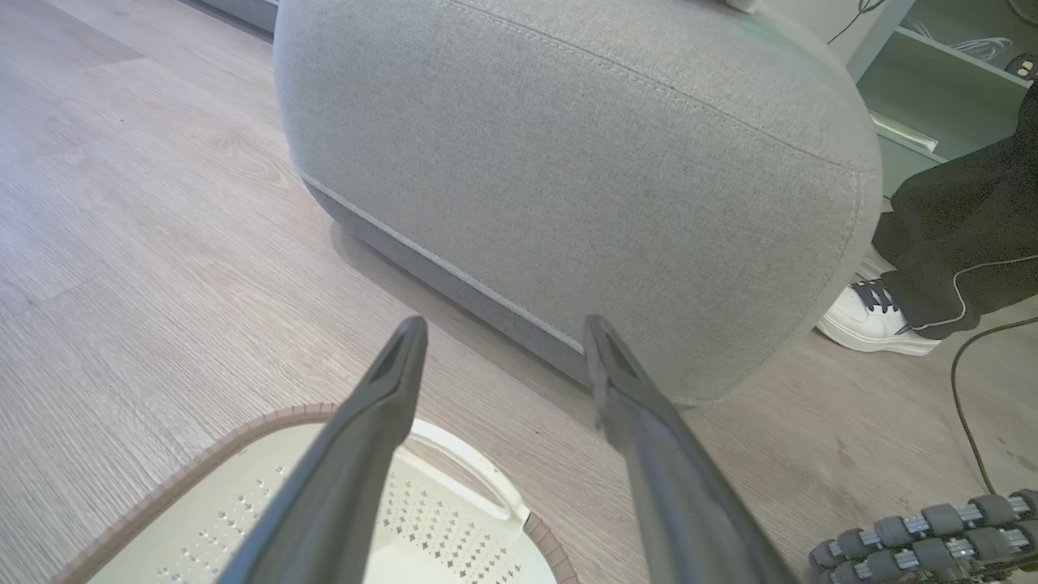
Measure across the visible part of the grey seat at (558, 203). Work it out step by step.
True size ≈ 52.4 cm
Endpoints: (318, 203), (880, 203)
Size in the image = 880 − 318 = 562 px
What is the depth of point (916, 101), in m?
1.222
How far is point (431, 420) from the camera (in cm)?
41.0
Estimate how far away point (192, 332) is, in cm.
42.1
